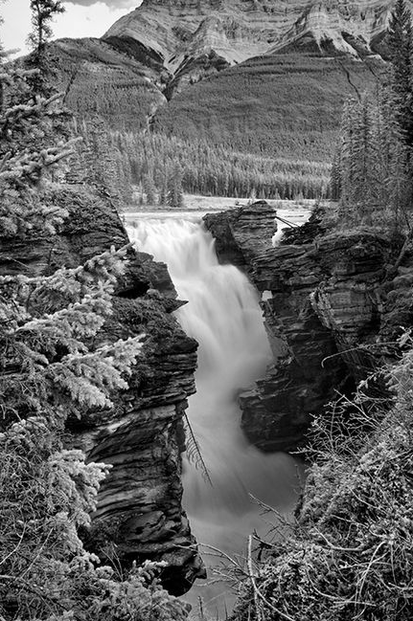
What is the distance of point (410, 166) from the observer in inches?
1063

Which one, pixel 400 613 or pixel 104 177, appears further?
pixel 104 177

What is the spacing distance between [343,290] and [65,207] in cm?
1336

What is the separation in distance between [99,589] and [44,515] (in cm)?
106

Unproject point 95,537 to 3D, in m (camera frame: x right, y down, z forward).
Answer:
(-2.70, 5.53, 10.17)

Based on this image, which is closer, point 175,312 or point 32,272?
point 32,272

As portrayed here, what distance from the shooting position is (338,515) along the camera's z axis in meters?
3.51

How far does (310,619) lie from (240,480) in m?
21.4

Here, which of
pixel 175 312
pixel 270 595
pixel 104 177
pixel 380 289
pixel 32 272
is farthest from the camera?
pixel 104 177

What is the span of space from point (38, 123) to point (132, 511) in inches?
404

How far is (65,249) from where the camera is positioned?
38.0ft

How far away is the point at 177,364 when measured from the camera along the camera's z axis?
480 inches

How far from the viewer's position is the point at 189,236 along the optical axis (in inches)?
1591

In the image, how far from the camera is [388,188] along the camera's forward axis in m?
30.5

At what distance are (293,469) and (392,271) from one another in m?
13.1

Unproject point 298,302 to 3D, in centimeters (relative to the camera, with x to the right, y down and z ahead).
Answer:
(564, -48, 2455)

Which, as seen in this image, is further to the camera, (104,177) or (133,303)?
(104,177)

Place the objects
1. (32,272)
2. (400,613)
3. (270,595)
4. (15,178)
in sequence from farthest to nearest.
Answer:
1. (32,272)
2. (15,178)
3. (270,595)
4. (400,613)

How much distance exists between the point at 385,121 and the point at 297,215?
1229 inches

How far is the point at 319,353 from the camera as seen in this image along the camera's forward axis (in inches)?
948

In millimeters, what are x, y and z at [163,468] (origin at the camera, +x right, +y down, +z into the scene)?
(-1232, 4556, 11889)

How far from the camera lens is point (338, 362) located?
24.0m

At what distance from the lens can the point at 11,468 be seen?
4506 mm
